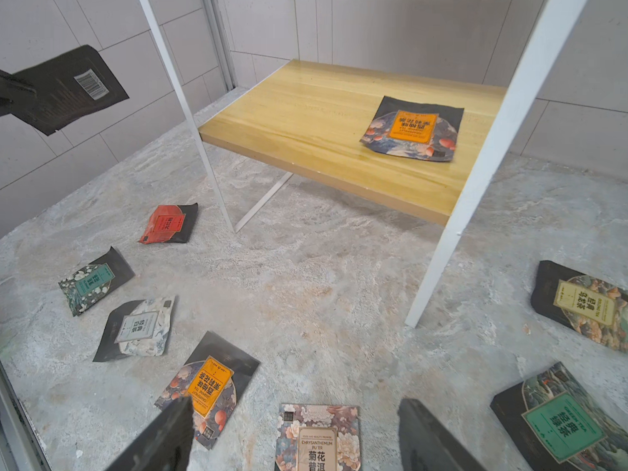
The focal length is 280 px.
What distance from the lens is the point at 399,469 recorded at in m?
0.244

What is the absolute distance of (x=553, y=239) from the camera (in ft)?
1.292

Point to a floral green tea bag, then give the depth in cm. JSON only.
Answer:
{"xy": [94, 281], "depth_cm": 40.1}

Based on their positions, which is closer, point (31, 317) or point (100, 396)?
point (100, 396)

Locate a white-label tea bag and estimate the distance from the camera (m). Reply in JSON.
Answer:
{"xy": [137, 329], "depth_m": 0.342}

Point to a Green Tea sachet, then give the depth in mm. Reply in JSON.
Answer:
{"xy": [564, 426], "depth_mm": 257}

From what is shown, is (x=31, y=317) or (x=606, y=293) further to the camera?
(x=31, y=317)

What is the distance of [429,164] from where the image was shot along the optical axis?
24.8 centimetres

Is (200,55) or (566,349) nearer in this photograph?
(566,349)

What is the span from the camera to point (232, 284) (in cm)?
38.4

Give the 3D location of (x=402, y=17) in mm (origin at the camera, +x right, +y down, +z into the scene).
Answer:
(150, -352, 517)

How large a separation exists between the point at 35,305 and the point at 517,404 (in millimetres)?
622

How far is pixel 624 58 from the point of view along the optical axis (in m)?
0.406

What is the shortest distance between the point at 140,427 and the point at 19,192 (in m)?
0.574

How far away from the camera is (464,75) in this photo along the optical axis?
516 mm

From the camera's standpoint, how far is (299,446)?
0.257 meters

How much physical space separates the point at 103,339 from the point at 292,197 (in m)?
0.337

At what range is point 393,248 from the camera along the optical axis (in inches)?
15.84

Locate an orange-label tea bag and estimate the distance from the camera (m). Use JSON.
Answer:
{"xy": [208, 385], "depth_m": 0.296}

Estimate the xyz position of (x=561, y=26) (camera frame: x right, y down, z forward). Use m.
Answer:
(0.097, -0.077, 0.123)

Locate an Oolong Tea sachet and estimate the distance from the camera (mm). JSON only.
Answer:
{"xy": [583, 306], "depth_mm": 328}

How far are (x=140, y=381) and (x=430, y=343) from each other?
13.17 inches
